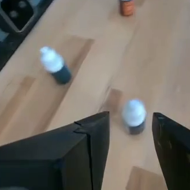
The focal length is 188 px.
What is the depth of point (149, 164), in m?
0.16
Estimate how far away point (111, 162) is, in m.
0.16
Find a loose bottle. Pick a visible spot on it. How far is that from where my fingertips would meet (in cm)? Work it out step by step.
Where the fingertips would meet: at (133, 120), depth ≈ 10.9 cm
Loose bottle: at (133, 115), depth ≈ 13.8 cm
Forward = object depth − fingertip depth = 13.8 − 10.9 = 2.9 cm
Right of the fingertips ≈ 0.3 cm
Down from the fingertips ≈ 0.2 cm
Total distance = √(forward² + right² + down²) = √(2.9² + 0.3² + 0.2²) = 2.9 cm
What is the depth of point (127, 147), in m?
0.17
